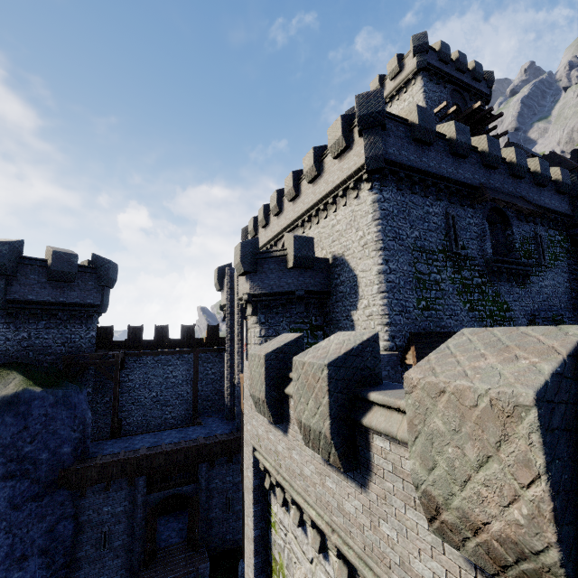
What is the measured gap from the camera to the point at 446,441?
291 cm

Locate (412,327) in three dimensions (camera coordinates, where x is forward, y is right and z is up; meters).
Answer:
(13.86, 5.91, -1.84)

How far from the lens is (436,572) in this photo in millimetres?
3520

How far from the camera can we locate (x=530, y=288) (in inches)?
747

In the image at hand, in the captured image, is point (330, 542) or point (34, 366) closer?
point (330, 542)

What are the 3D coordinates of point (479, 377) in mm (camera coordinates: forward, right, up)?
(2777, 1827, -846)

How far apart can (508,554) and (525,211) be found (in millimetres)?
20867

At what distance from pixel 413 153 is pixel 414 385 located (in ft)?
50.3

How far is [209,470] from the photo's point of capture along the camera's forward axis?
1630 centimetres

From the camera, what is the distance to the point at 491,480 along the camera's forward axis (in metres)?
2.52

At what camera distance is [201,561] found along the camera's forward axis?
46.8ft

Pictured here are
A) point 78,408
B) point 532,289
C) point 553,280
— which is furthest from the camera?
point 553,280

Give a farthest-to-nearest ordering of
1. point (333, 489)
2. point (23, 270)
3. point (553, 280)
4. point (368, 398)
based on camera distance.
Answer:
point (553, 280) → point (23, 270) → point (333, 489) → point (368, 398)

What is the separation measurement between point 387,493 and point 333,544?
2408 millimetres

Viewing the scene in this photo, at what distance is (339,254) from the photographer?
1686 cm

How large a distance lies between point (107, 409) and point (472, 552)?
23.6 metres

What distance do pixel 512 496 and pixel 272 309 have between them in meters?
15.4

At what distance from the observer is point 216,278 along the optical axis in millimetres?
23672

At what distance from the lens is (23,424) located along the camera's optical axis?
1363 cm

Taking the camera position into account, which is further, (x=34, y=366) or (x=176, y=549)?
(x=34, y=366)

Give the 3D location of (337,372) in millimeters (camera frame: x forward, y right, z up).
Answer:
(4992, 835, -1443)

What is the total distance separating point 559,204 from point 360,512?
90.2 feet

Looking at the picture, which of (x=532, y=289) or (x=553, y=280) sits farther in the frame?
(x=553, y=280)
